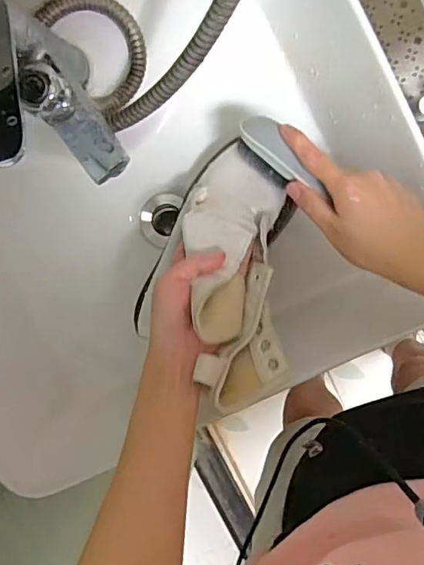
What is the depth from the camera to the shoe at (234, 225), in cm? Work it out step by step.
Opposite edges: (236, 137), (224, 415)
Actual size parallel to the image plane ≈ 23.7 cm
Size in pixels = √((236 - 224)² + (415 - 137)²) = 278 px
Focal length ≈ 530 px
Distance from the camera = focal length × actual size / size in pixels = 530 × 23.7 / 278 = 45.2 cm
